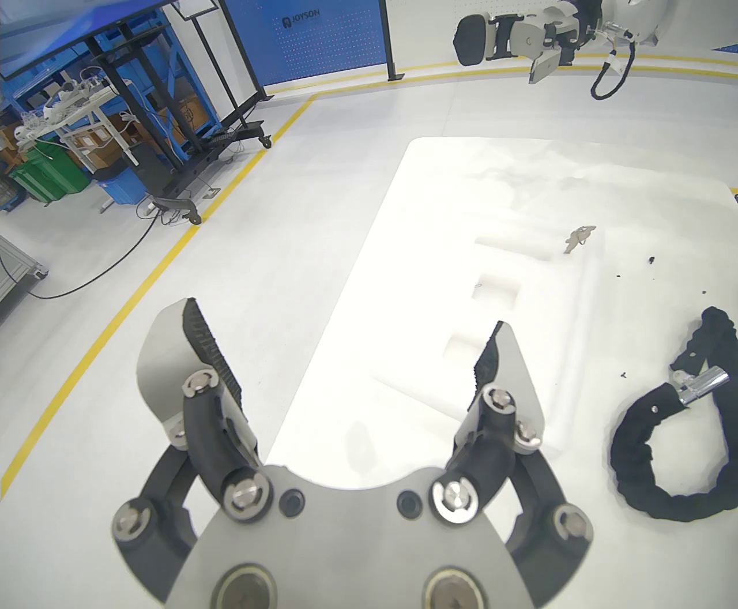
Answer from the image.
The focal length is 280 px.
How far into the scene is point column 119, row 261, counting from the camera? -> 1.80 metres
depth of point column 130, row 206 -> 2.32 metres
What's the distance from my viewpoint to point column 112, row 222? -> 2.21 metres
